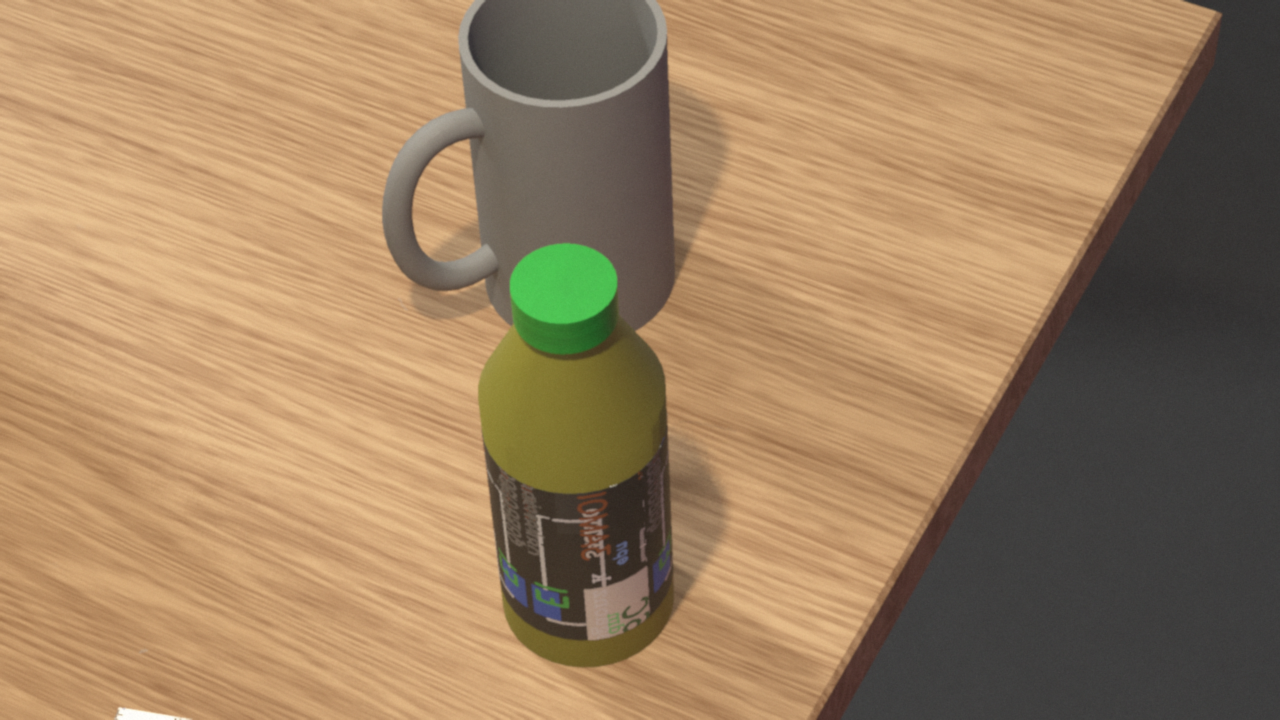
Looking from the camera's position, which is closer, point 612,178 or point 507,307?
point 612,178

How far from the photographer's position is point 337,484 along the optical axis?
922 millimetres

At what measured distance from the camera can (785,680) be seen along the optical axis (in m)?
0.866

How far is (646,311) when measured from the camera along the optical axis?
37.76 inches

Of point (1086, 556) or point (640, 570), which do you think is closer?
point (640, 570)

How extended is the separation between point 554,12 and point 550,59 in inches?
0.83

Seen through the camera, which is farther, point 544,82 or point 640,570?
point 544,82

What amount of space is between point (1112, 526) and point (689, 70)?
1033mm

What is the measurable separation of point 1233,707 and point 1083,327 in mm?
351

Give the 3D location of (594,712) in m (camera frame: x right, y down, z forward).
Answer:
(-0.014, 0.109, 0.861)

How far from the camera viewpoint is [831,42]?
1.052 metres

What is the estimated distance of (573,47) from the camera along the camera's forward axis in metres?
0.939

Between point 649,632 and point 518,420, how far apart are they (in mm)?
110

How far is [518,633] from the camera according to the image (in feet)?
2.874

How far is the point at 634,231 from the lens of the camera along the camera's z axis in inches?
36.42

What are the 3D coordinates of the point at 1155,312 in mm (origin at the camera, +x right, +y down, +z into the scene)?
(394, -36, 2130)

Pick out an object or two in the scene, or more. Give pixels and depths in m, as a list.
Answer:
- bottle (577,465): 0.795 m

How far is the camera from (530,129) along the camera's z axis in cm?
88.1
